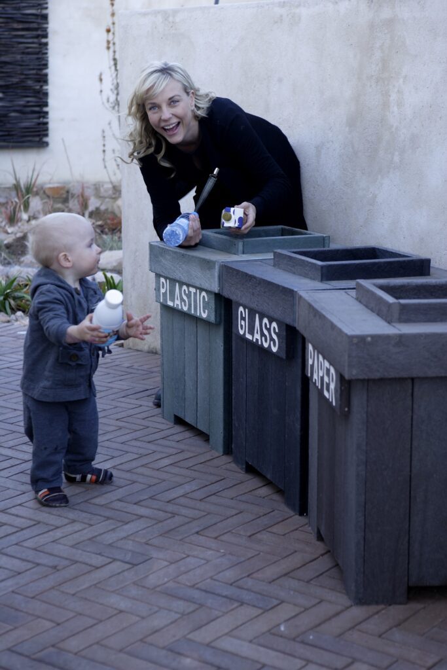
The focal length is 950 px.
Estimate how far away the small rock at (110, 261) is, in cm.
953.1
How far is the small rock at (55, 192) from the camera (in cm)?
1124.2
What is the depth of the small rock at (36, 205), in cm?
1118.0
